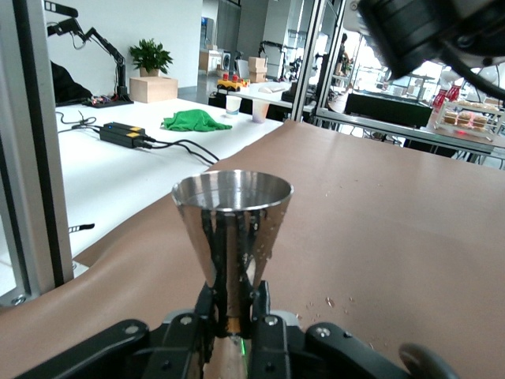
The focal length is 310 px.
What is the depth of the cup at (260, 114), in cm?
128.2
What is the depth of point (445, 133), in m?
1.81
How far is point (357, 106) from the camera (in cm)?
187.7
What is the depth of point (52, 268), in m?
0.31
